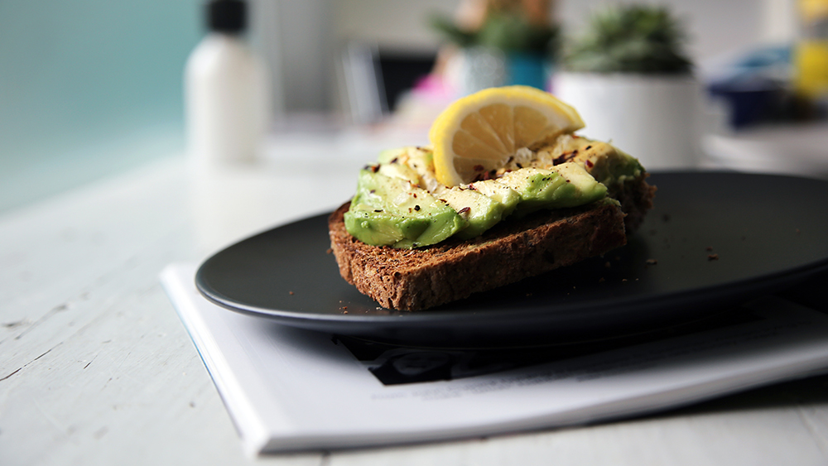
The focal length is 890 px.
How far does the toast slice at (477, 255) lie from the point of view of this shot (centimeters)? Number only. 29.6
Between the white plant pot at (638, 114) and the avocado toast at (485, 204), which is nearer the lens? avocado toast
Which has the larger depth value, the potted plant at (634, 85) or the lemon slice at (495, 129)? potted plant
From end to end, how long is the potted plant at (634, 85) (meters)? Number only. 0.118
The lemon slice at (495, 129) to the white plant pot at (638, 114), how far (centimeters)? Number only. 26.5
